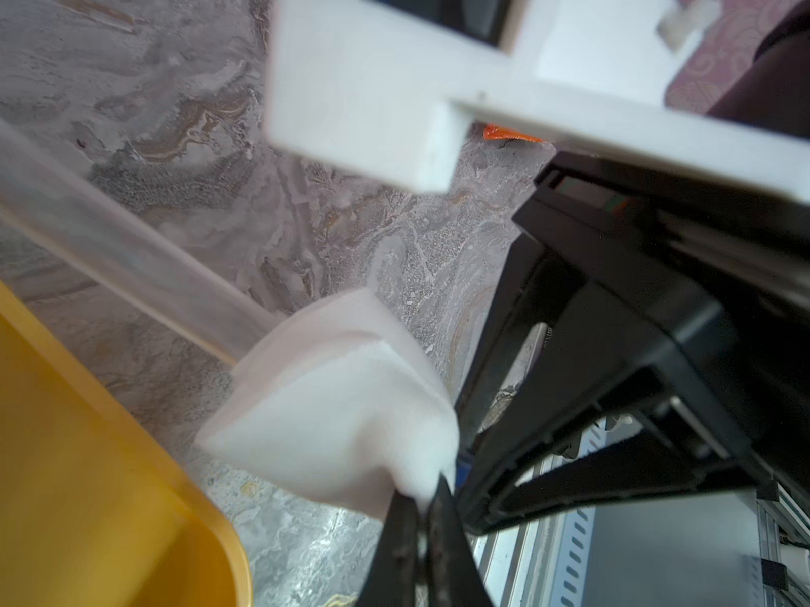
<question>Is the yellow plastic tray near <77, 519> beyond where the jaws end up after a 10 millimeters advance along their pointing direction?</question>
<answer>yes</answer>
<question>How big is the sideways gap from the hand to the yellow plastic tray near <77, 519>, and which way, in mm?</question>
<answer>left by 154</answer>
